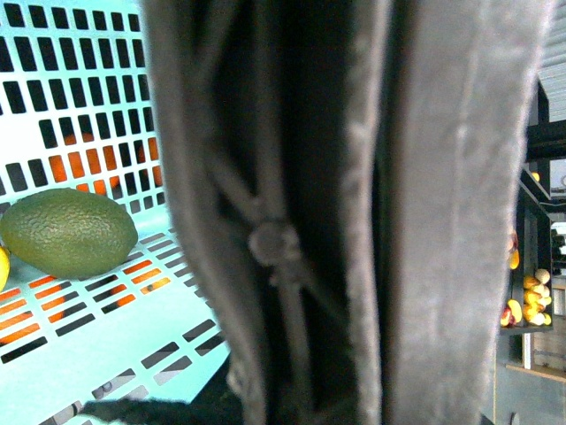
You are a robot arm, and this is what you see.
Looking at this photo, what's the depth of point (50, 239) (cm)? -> 23.9
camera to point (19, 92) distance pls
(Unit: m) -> 0.236
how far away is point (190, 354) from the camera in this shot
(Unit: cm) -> 22.3
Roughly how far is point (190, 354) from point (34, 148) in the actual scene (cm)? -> 18.7
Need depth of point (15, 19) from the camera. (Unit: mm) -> 224
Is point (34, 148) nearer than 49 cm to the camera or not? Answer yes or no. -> yes
